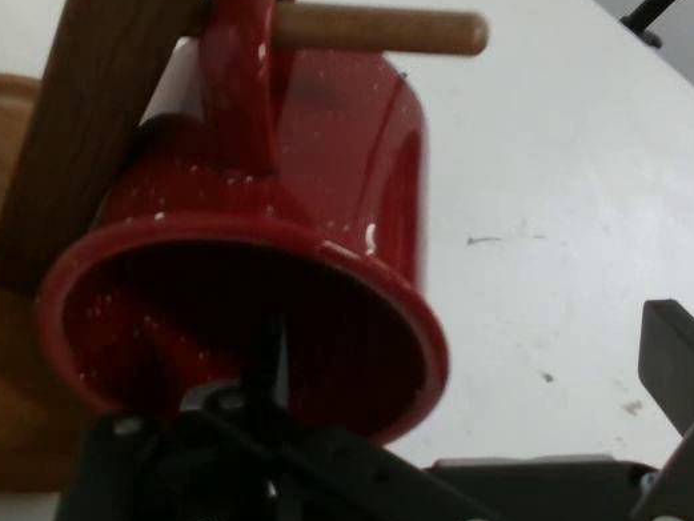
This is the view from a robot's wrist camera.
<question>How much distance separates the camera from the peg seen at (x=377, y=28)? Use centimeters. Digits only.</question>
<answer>16.4</answer>
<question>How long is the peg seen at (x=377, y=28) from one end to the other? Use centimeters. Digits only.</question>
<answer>4.4</answer>
